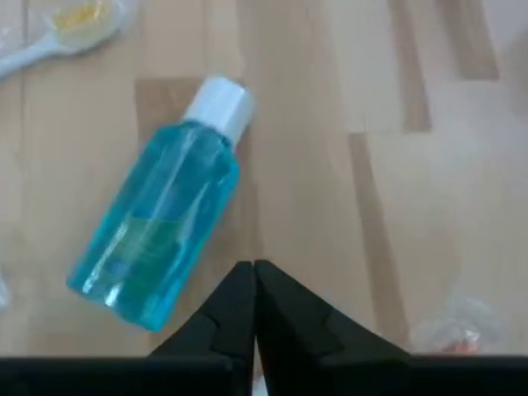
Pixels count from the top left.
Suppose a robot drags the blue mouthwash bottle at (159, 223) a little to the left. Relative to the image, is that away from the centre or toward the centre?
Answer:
away from the centre
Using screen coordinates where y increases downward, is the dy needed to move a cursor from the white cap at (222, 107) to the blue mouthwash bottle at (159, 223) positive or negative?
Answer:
positive
